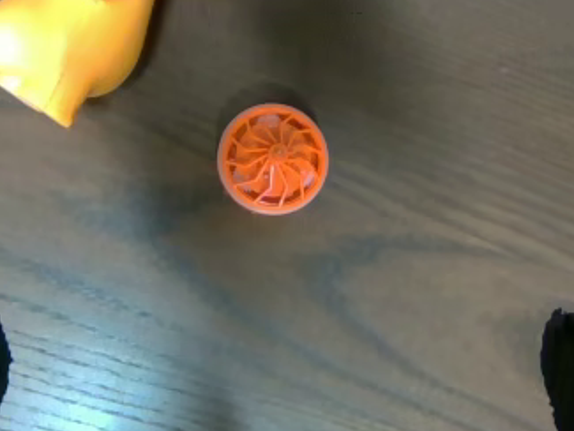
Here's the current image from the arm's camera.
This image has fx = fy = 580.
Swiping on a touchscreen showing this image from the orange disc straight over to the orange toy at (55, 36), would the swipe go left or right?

left

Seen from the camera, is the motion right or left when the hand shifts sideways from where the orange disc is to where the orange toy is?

left

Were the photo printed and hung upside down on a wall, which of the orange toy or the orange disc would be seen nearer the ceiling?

the orange disc

